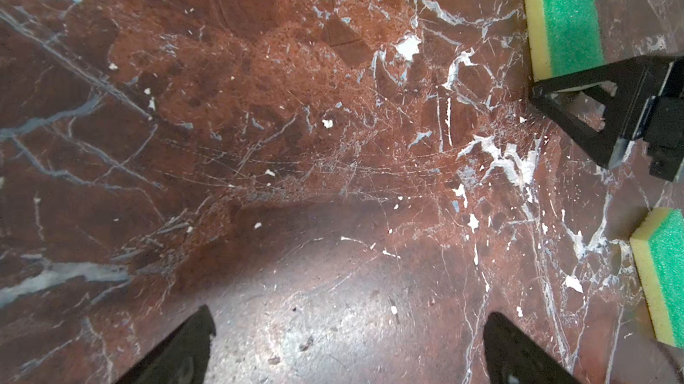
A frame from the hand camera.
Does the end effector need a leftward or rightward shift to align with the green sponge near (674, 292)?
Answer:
Looks like right.
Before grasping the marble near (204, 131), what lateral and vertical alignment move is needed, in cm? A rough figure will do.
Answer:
7 centimeters to the left and 4 centimeters up, then it's aligned.
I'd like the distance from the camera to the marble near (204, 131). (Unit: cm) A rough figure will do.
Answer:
I'd estimate 14 centimeters.
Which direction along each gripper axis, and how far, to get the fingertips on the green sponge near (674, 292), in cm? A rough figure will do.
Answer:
In the end effector's own frame, reaching the green sponge near (674, 292) takes a move of 33 centimeters to the right, 15 centimeters down and 14 centimeters forward.
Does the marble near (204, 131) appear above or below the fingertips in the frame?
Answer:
In the frame, the marble near (204, 131) is above the fingertips.
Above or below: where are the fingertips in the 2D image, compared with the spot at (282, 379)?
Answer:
The fingertips appear above the spot at (282, 379) in the 2D image.
